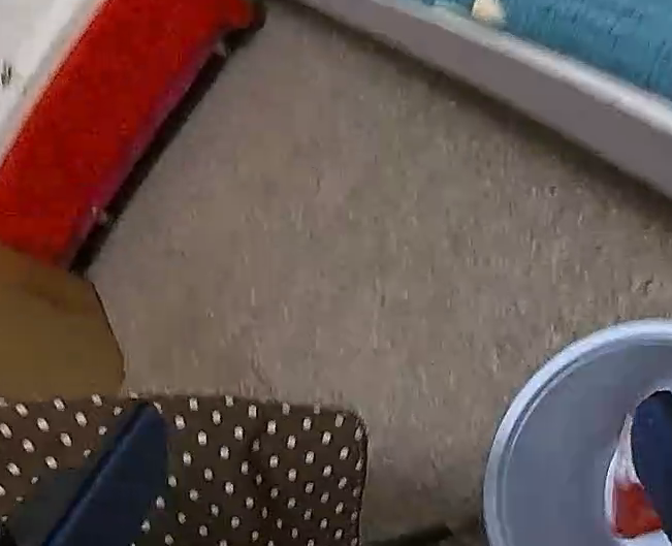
Between the surface at column 37, row 347 and the bin located at column 526, row 471, the more distant from the lens is the surface at column 37, row 347.
Between the surface at column 514, row 226 and the surface at column 221, row 246, the more distant from the lens is the surface at column 221, row 246.
Between the surface at column 159, row 355 and the surface at column 519, row 432, the more distant from the lens is the surface at column 159, row 355.
The distance between the camera and the surface at column 93, row 231 comes out to 155.3 cm.
The estimated depth of the surface at column 105, row 331 from the camera is 137.9 cm.
